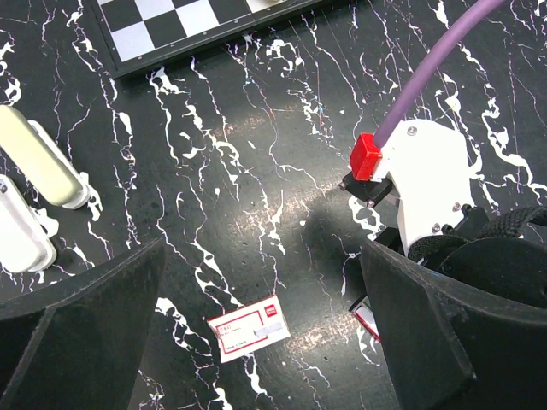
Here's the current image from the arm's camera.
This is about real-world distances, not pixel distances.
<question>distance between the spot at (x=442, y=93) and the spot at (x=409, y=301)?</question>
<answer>33.3 cm.</answer>
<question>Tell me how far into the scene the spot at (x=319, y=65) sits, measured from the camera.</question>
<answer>36.2 cm.</answer>
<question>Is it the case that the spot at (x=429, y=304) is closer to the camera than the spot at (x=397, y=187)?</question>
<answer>Yep.</answer>
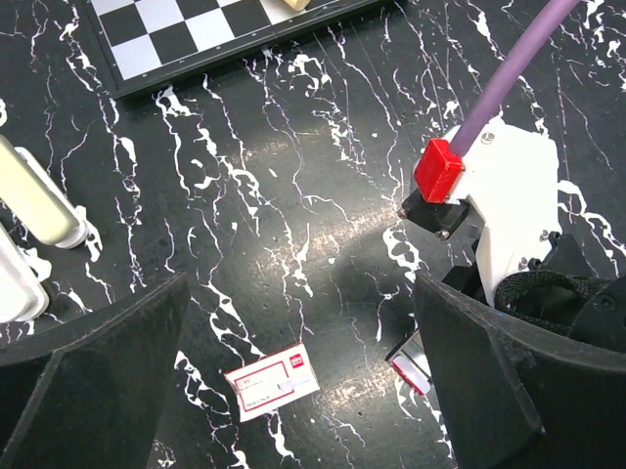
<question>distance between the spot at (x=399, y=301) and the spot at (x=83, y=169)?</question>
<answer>30.5 cm.</answer>
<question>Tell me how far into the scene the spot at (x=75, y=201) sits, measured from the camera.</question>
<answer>33.7 cm.</answer>
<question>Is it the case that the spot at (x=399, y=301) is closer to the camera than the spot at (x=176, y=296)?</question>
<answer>Nope.</answer>
